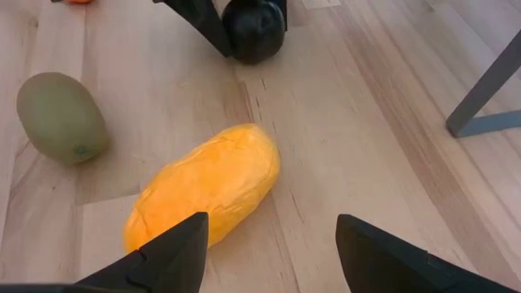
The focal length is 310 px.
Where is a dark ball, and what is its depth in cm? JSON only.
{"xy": [253, 17], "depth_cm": 25.1}
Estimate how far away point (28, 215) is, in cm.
21.0
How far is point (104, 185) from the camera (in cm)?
22.2
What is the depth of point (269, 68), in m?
0.283
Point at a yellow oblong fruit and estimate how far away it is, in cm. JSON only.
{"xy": [217, 182], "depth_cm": 17.1}
